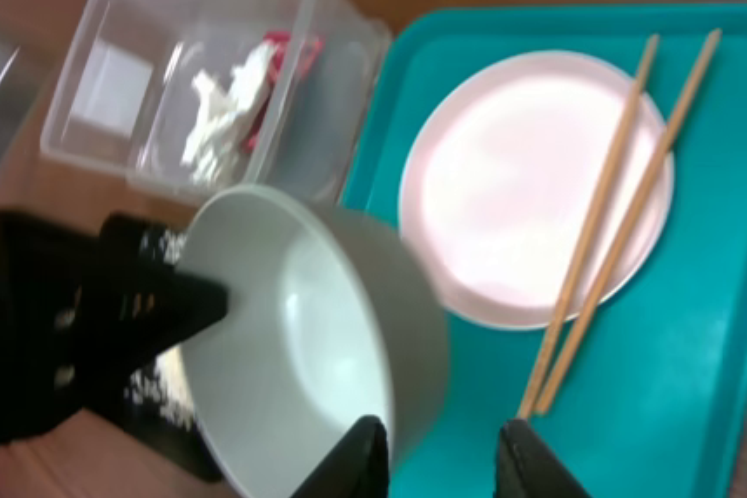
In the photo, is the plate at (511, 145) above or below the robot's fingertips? Above.
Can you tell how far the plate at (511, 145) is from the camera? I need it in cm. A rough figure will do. 39 cm.
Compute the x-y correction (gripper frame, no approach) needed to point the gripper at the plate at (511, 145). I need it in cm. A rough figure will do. Right: 5 cm / down: 3 cm.
